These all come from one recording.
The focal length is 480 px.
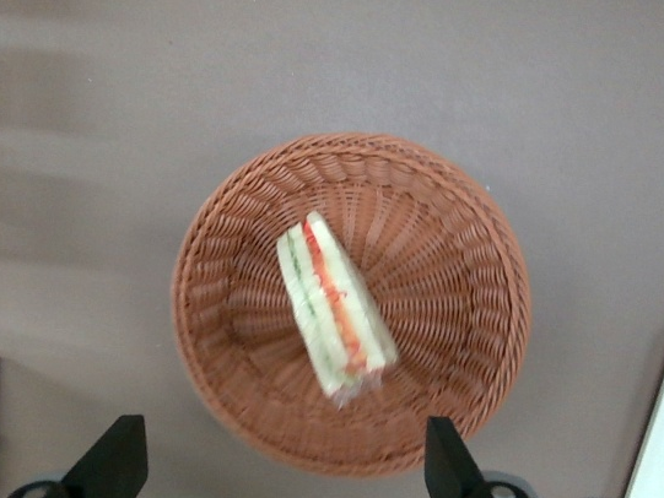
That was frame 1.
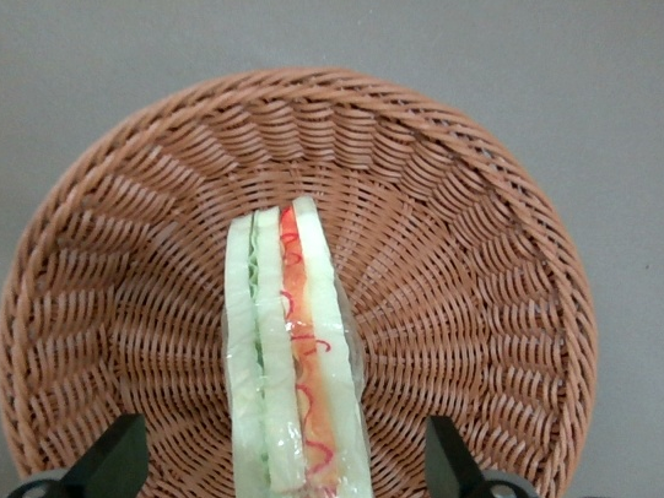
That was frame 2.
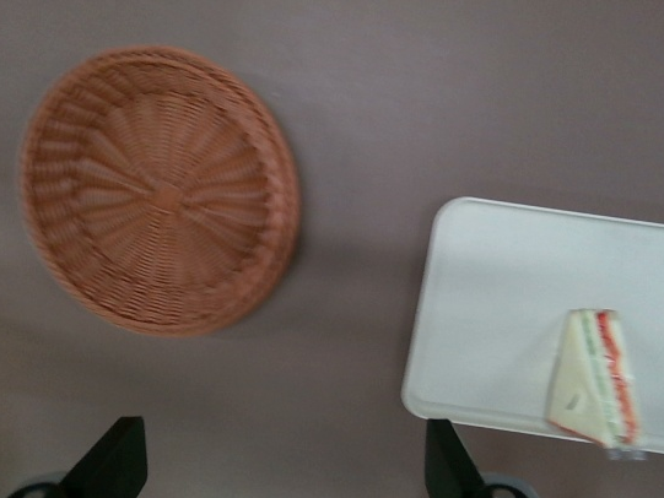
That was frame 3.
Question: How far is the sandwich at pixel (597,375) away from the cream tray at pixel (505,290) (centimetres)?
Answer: 13.1 cm

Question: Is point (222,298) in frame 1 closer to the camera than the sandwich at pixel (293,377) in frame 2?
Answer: no

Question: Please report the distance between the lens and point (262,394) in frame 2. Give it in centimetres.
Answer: 17.8 cm

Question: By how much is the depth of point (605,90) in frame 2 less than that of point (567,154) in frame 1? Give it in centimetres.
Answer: 12.3 cm

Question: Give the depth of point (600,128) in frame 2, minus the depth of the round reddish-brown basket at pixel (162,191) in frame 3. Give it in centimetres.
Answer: -23.3 cm

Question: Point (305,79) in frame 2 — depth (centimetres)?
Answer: 22.2 cm

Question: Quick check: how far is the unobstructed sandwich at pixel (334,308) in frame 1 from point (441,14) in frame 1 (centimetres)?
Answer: 25.8 cm

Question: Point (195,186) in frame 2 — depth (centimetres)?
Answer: 26.1 cm

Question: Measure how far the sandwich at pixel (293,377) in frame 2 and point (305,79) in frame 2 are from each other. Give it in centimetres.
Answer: 13.3 cm

